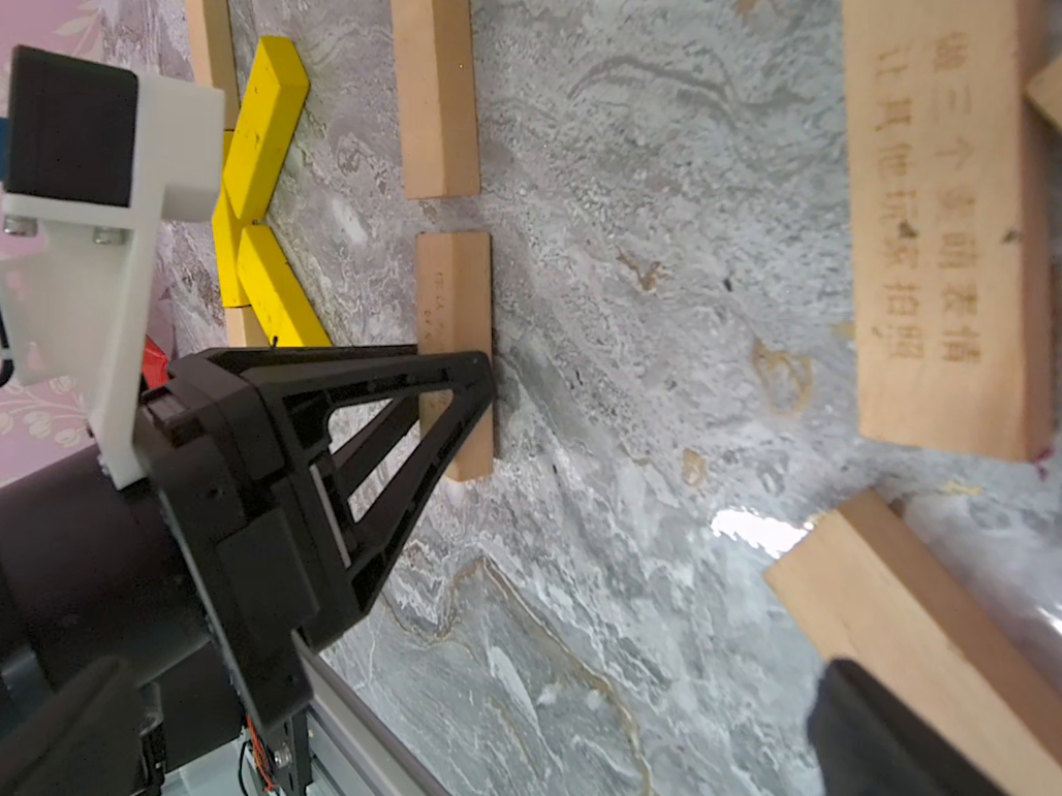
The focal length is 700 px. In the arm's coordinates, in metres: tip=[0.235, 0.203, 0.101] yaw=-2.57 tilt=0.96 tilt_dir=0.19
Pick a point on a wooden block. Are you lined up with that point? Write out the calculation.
Wooden block: pixel (944, 19)
Going straight down, the gripper lands at: (779, 538)
Offset right in the image ≈ 0.022 m
Offset up in the image ≈ 0.089 m
Image right, in the arm's axes = (cos(yaw), sin(yaw)) = (cos(-2.57), sin(-2.57)) = (-0.841, -0.541)
Image up, in the arm's axes = (-sin(yaw), cos(yaw)) = (0.541, -0.841)
Move = offset right × image right + offset up × image up = 0.022 × (-0.841, -0.541) + 0.089 × (0.541, -0.841) = (0.030, -0.087) m
Target = tip + move = (0.235, 0.203) + (0.030, -0.087) = (0.265, 0.116) m
Length of the move = √(0.030² + (-0.087)²) = 0.092 m
Lined up (within 0.02 m)? 0.092 ≥ 0.02, so no
